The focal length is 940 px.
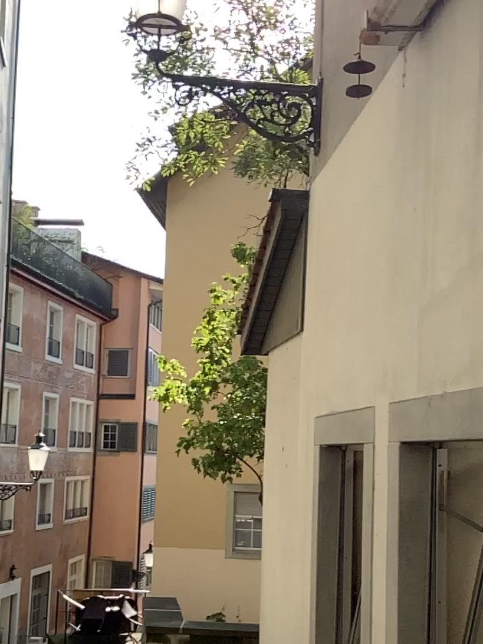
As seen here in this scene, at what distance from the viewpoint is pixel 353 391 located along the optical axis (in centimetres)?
419

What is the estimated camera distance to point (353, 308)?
4.34 m

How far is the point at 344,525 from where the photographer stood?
15.9 ft

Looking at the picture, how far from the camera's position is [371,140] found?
4.24 m

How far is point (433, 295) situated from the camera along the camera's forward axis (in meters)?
3.26

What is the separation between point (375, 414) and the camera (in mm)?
3815

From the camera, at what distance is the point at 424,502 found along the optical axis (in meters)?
3.62

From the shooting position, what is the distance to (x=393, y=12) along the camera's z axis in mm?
3345
